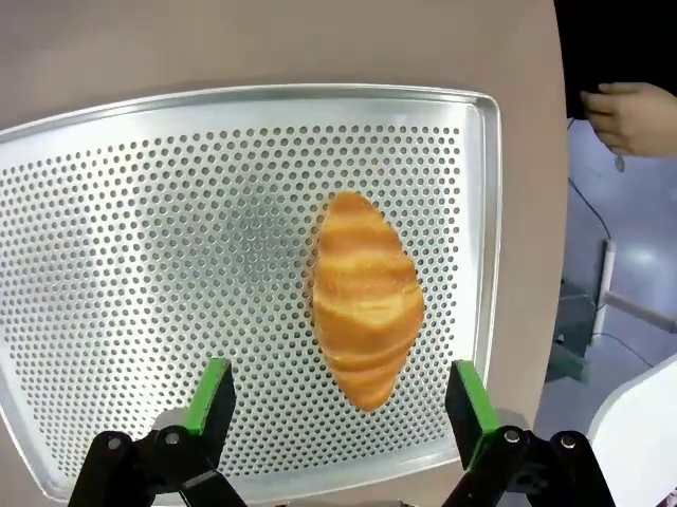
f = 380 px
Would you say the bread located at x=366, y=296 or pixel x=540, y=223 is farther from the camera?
pixel x=540, y=223
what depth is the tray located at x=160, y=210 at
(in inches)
8.5
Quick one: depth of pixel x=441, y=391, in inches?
11.5
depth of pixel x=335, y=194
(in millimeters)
241
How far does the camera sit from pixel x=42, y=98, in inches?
7.1
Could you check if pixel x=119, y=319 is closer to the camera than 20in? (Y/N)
Y.
